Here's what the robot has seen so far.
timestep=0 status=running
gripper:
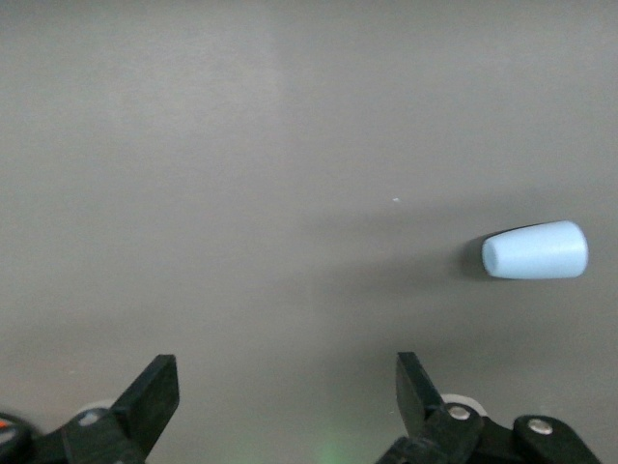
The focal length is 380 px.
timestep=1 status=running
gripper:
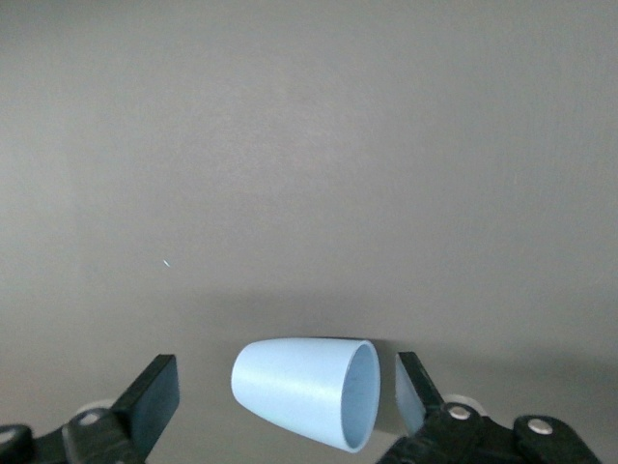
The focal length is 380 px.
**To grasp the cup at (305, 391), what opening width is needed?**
70 mm

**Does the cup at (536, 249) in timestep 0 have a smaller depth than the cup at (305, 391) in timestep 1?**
No

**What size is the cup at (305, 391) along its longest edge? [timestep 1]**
117 mm

